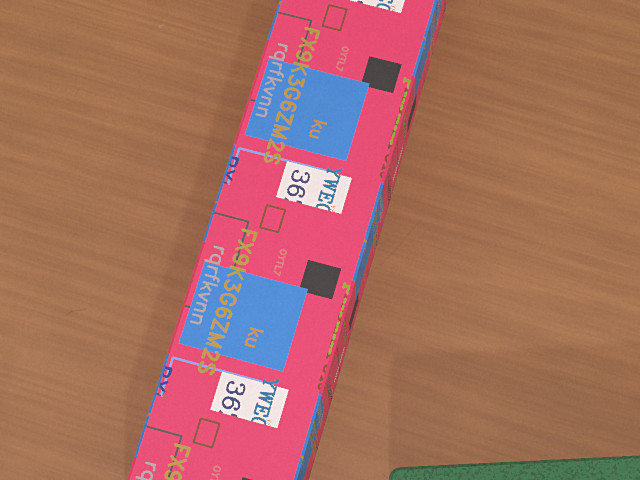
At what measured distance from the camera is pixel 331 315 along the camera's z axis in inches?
21.93

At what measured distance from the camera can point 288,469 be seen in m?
0.54

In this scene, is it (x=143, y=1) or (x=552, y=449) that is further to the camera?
(x=143, y=1)

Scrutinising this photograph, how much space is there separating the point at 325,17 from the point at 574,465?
14.8cm

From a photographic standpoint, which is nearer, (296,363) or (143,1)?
(296,363)

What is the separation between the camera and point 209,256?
56.4 cm

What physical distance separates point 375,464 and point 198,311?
7.0cm

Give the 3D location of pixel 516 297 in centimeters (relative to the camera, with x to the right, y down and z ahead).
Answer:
(5.8, 1.7, 59.4)

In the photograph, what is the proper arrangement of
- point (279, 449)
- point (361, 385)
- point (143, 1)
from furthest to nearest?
point (143, 1)
point (361, 385)
point (279, 449)

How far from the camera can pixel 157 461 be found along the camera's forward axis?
0.55 metres

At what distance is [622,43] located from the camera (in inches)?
24.30

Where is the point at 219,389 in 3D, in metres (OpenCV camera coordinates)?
(-0.028, 0.041, 0.552)

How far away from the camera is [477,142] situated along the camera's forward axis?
1.997 ft

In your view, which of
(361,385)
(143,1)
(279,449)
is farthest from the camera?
(143,1)

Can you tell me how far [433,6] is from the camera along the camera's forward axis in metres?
0.58

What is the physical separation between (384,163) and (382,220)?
0.098 ft

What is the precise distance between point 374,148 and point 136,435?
109 millimetres

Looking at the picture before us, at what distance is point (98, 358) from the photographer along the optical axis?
59.2 cm

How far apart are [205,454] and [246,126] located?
9.6cm

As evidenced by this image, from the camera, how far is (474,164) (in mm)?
607

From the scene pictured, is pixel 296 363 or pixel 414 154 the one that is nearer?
pixel 296 363

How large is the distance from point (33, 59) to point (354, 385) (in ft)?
0.47

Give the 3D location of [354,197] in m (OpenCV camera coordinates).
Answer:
(0.010, -0.012, 0.567)
